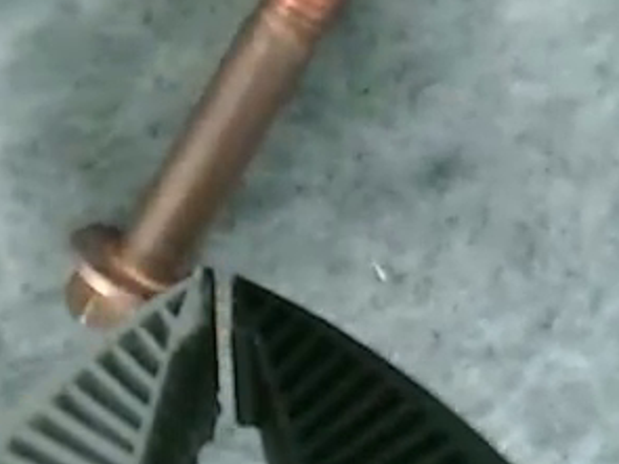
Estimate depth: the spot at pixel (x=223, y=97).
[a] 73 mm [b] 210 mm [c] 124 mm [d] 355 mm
[c] 124 mm
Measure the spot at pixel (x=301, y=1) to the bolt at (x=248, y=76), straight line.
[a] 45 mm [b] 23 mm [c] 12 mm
[c] 12 mm
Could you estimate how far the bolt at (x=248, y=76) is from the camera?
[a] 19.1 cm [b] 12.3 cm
[b] 12.3 cm
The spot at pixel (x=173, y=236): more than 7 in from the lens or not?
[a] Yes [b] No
[b] No
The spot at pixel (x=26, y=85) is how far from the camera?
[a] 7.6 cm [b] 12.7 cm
[b] 12.7 cm
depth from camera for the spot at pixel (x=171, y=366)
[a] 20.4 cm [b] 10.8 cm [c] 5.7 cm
[b] 10.8 cm
